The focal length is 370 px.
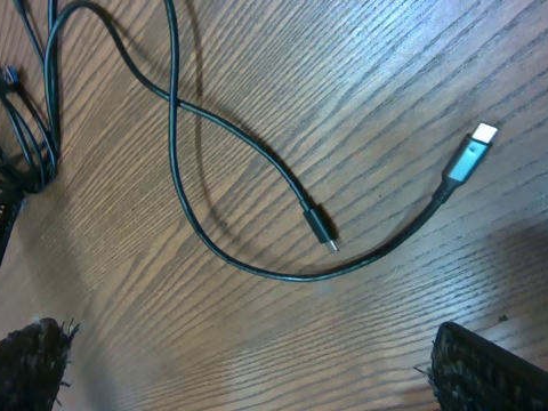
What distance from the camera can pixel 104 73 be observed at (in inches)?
10.27

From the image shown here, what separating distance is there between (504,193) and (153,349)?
336 mm

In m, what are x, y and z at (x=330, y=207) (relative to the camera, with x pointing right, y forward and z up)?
(0.033, 0.223, -0.001)

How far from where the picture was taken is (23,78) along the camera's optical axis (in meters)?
0.302

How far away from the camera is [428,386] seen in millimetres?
241

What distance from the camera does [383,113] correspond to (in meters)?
0.190

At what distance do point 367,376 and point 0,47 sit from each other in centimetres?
39.2

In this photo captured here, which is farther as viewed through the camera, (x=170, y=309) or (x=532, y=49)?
(x=170, y=309)

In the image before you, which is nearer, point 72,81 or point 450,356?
point 450,356

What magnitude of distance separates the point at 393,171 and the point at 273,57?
0.295ft

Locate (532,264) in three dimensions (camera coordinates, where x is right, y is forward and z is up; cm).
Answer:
(12.7, 18.7, -2.9)

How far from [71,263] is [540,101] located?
0.405 m

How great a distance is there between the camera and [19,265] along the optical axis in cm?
43.4

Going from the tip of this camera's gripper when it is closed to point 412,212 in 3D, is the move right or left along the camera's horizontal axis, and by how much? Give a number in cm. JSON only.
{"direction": "right", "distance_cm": 8.0}

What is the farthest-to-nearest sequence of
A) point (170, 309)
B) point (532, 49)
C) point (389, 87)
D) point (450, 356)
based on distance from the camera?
point (170, 309) > point (389, 87) > point (532, 49) > point (450, 356)

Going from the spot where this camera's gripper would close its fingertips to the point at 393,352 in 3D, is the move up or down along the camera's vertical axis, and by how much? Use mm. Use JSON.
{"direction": "down", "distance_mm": 60}

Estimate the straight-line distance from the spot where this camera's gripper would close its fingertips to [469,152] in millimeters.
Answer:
135

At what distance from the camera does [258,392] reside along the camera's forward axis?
31.9cm

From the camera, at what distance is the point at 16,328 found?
51.2 cm

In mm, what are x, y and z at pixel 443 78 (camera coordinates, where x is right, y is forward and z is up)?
(78, 173, 59)

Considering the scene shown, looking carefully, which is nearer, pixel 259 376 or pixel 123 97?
pixel 123 97

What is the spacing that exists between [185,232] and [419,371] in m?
0.188

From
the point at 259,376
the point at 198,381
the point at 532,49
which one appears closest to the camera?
the point at 532,49

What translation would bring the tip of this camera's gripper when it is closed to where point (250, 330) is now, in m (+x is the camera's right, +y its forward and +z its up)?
(-0.014, 0.200, -0.065)

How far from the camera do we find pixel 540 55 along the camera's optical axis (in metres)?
0.156

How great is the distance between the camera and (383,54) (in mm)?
180

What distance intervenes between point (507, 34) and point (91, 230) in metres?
0.338
